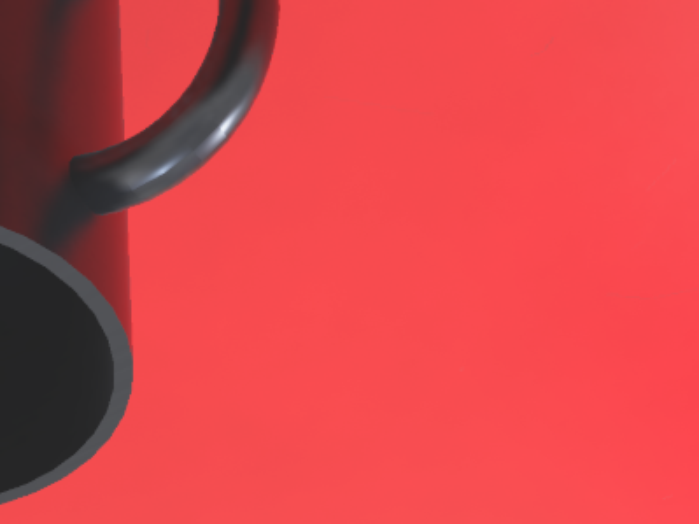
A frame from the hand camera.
- How much distance separates the camera from the point at (27,512)? Answer in inches. Digits only.
= 16.5
- I want to know how far the point at (242,42) is from the camera. Answer in inches. Digits only.
= 8.1
- What depth does the camera see the point at (114,44) at? Answer in inches. Digits only.
= 10.0
- How far away from the viewer does the point at (423,461) sit? Answer in inches. Digits only.
= 16.8
- How far away does the point at (289,423) sit from the point where this was shot? Answer in inches. Digits only.
= 15.9
